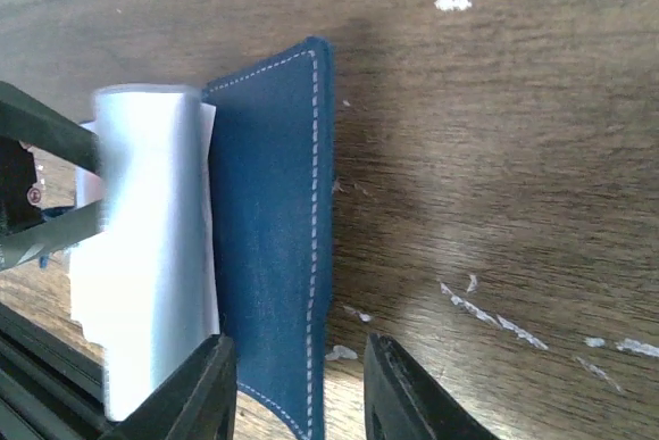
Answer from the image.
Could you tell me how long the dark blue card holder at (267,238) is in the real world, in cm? Approx. 9.6 cm.
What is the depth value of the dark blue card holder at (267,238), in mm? Approx. 122 mm.
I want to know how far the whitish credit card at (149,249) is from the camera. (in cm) Approx. 12.4 cm.
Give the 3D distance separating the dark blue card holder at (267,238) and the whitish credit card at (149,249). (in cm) Approx. 3.4 cm.
